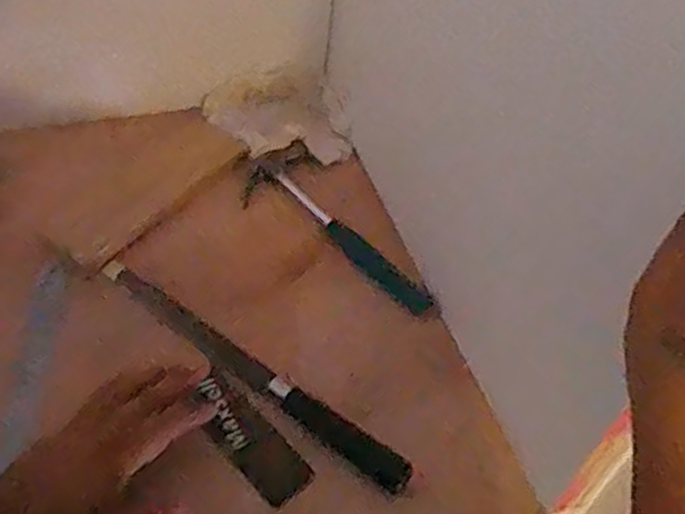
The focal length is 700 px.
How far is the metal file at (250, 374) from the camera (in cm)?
60.4
